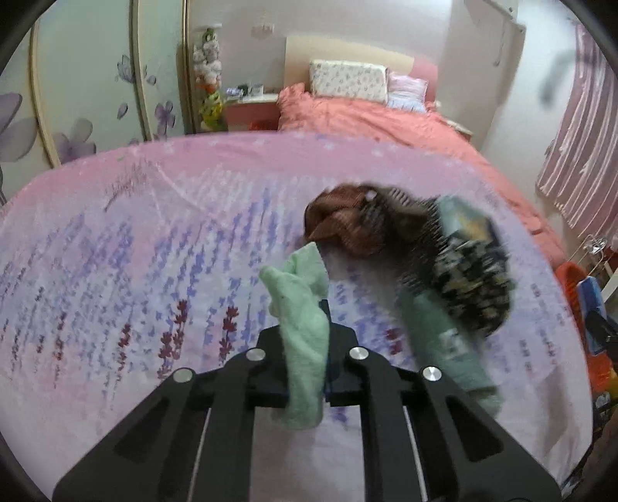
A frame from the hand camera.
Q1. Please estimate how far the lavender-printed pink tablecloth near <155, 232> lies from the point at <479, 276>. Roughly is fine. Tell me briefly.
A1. About 28cm, straight-line.

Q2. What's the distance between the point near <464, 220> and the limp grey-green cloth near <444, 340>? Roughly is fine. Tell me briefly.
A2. 11cm or so.

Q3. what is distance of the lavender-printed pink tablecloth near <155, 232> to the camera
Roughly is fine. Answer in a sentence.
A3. It's about 20cm away.

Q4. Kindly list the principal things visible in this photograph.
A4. The view includes a black gripper, a pale green cloth, a pile of crumpled fabrics, a floral-patterned covering, a bed with pillows, flower-decorated panels and a striped curtain.

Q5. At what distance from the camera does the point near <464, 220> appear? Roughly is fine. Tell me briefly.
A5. Roughly 17cm.

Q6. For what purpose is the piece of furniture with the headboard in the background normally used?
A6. It is normally used for sleeping or resting.

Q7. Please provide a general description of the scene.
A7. A black gripper is holding a pale green piece of fabric above a surface covered with a pink and purple floral-patterned cloth. Several crumpled fabric items lie in a pile on that surface. Behind it are a bed with coral-coloured bedding, panels decorated with purple flowers, and a striped curtain.

